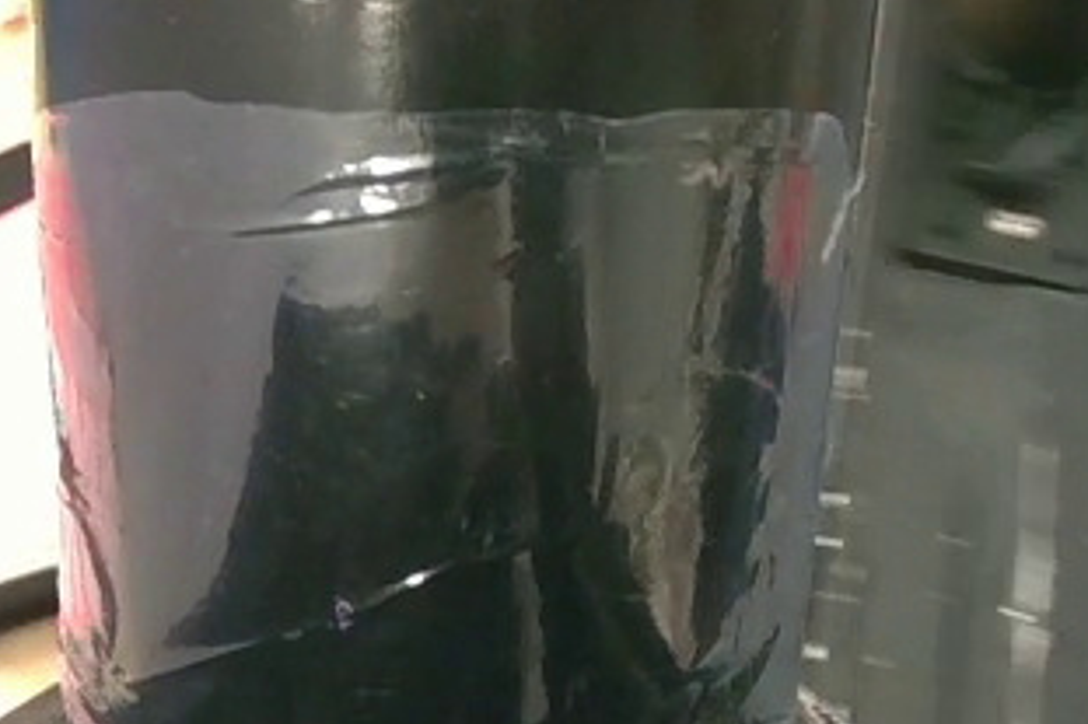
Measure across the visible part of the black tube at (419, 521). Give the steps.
True span ≈ 5.5 cm
Edge pixels: (68, 521), (809, 521)
Apparent span = 809 - 68 = 741 px
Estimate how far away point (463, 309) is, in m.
0.084
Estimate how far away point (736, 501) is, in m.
0.097
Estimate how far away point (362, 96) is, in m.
0.080
